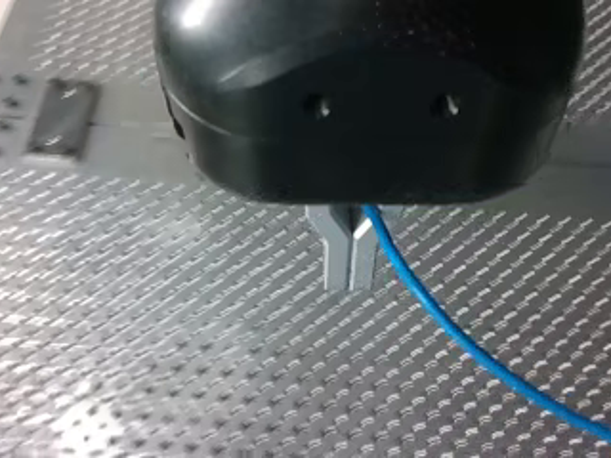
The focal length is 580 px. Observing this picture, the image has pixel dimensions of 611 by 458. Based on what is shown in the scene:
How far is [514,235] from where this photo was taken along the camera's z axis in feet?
1.736

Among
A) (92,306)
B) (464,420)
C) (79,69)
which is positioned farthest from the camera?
(79,69)

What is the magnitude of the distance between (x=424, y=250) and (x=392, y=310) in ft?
0.215

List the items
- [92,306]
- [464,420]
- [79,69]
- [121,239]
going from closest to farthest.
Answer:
[464,420]
[92,306]
[121,239]
[79,69]

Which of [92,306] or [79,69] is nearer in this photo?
[92,306]

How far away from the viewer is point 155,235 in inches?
20.50

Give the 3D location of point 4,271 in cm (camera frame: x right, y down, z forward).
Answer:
(-25.8, 3.7, 50.0)

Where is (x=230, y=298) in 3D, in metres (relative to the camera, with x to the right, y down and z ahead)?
(-0.064, 0.059, 0.492)

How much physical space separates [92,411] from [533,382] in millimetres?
349

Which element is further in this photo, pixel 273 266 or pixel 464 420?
pixel 273 266

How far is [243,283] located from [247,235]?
0.047 meters

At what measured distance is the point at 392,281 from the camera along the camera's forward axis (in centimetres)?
50.6

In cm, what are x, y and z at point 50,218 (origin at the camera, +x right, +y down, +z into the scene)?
(-23.0, -0.9, 52.6)

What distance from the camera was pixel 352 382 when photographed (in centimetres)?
46.4

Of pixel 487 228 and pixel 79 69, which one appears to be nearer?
pixel 487 228

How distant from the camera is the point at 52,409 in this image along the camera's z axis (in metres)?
0.445

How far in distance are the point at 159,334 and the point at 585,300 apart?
1.192 feet

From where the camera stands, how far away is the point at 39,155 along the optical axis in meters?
0.556

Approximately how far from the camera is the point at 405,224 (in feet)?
1.748

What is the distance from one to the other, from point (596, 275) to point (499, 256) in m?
0.085

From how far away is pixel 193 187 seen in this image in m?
0.546

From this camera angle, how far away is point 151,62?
0.621 meters

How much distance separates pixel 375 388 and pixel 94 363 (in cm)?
22.6
